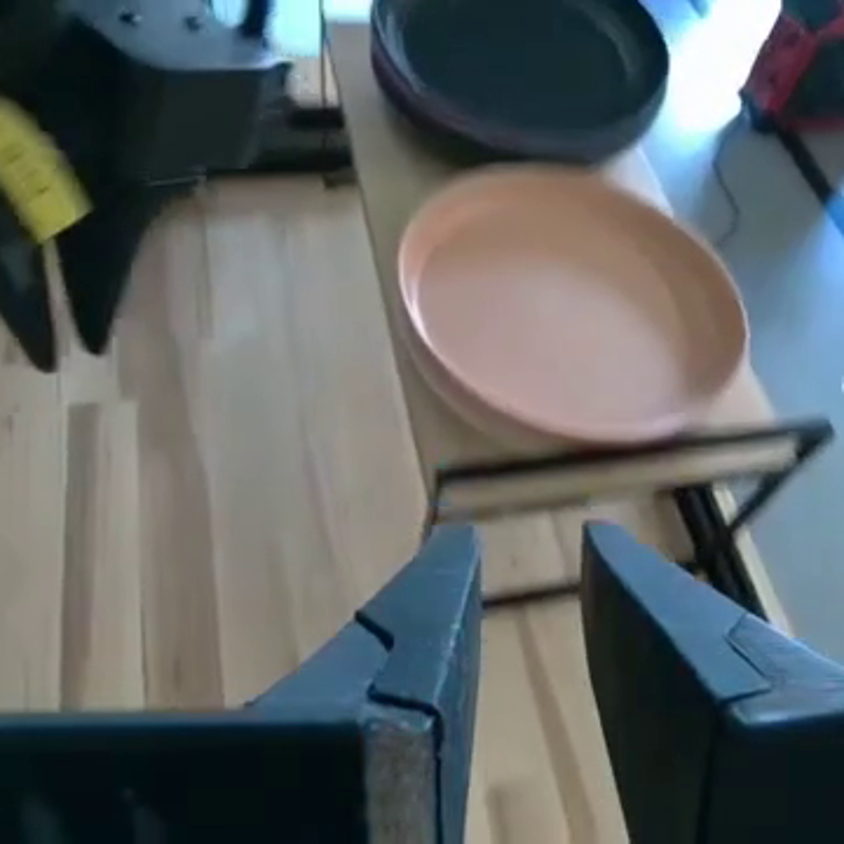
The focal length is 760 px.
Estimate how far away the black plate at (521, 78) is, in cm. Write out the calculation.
Real size: about 18.6 cm
Edge pixels: (378, 80), (664, 80)
Apparent size = 664 - 378 = 286 px
Depth = focal length * real size / apparent size = 760 * 18.6 / 286 = 49.4 cm
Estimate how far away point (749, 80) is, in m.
2.29
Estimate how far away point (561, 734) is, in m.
0.45
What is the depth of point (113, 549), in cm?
47.1
